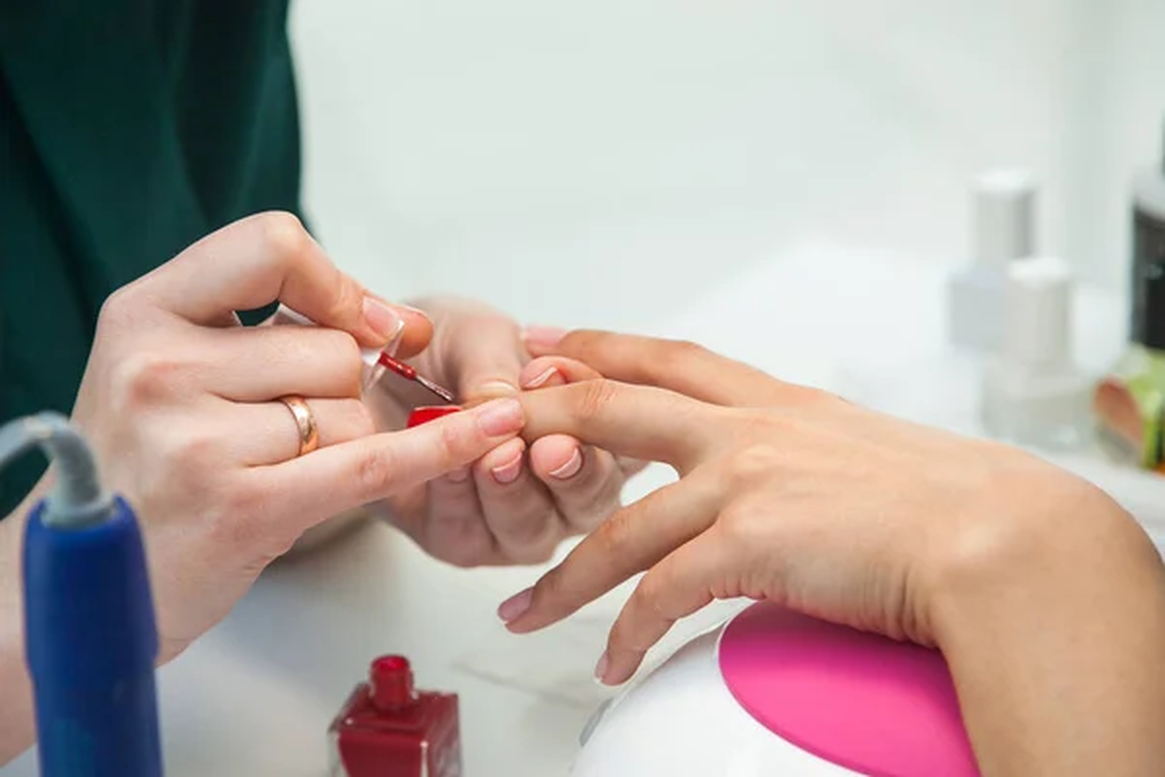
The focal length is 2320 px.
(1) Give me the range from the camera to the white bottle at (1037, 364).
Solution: ~32.7 in
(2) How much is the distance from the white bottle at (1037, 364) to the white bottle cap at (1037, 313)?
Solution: ~0.8 in
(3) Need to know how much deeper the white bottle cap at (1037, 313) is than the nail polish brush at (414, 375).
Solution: ~6.9 in
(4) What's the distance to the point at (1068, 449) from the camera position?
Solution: ~32.8 in
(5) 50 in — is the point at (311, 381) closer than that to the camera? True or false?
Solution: true
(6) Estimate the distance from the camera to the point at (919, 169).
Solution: ~40.6 in
